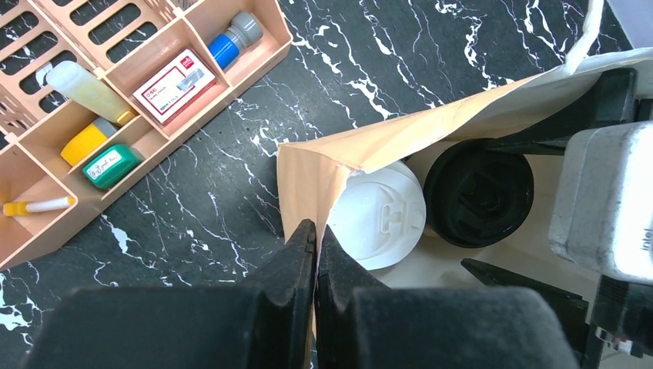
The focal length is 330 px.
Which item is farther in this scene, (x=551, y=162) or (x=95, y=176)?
(x=95, y=176)

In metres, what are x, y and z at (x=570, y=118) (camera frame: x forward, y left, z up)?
(0.162, -0.123, 0.035)

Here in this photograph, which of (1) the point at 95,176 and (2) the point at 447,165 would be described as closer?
(2) the point at 447,165

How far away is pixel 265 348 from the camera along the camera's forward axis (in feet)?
0.14

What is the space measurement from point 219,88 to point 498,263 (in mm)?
308

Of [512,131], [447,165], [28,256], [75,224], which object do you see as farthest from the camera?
[75,224]

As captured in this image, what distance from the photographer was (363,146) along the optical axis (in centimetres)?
12.8

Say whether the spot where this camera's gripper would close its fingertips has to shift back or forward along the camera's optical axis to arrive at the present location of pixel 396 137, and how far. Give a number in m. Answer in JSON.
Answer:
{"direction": "back", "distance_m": 0.026}

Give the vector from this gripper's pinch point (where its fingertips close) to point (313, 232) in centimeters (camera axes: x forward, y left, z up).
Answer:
(-2.0, 0.0, 0.0)

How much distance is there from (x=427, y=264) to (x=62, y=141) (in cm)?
33.3

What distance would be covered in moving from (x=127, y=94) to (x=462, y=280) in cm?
33.9

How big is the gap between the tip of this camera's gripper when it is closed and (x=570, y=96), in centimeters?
13.6

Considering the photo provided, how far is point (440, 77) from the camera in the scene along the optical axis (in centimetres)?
42.9

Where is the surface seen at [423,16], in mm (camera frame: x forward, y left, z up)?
(423, -133, 220)

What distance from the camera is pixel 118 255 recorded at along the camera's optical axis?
0.34 meters

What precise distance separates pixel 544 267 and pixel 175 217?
34.4 centimetres

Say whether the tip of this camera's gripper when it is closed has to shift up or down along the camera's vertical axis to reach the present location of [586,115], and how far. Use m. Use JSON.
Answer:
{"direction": "up", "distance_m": 0.050}

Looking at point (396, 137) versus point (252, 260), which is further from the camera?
point (252, 260)

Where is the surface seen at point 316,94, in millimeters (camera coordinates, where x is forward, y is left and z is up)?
(392, 5, 109)

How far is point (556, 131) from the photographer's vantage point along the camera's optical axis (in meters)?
0.17

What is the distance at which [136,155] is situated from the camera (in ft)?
1.03

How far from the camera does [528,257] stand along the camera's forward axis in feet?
0.85

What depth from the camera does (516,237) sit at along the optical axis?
0.889ft

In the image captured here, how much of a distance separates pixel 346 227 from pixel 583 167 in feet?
0.49

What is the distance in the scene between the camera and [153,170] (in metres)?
0.35

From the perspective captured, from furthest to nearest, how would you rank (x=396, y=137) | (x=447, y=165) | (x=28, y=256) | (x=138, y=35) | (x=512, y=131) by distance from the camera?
(x=138, y=35)
(x=28, y=256)
(x=447, y=165)
(x=512, y=131)
(x=396, y=137)

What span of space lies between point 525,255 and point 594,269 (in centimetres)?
19.8
